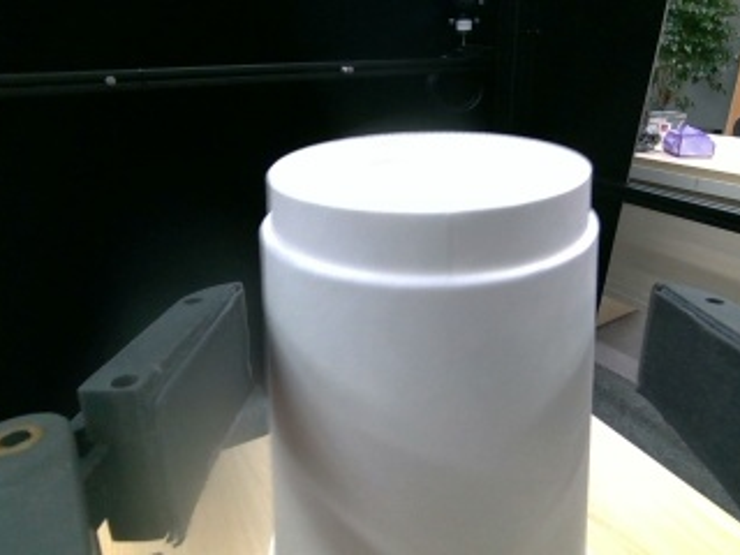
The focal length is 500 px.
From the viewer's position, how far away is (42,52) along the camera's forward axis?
997 millimetres

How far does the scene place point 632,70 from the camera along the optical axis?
3.774ft

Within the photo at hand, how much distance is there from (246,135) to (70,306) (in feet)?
1.828

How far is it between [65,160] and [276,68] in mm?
492

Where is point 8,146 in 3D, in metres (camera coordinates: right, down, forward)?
(-0.707, -0.256, 1.021)

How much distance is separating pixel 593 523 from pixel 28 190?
1159mm

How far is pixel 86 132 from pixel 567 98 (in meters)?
1.150

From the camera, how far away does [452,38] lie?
1.361m

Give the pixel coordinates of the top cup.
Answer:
(426,348)

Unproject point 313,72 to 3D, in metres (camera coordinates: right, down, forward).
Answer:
(-0.135, -0.497, 1.225)

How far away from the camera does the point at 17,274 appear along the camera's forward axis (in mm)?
1100

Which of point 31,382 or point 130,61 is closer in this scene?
point 130,61

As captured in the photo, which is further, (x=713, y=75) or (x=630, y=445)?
(x=713, y=75)

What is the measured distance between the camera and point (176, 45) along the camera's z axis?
1.089 meters

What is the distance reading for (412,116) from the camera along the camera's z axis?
138.6 cm

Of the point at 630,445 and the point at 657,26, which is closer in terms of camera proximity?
the point at 630,445

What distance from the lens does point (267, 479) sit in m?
0.538

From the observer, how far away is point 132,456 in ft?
0.223
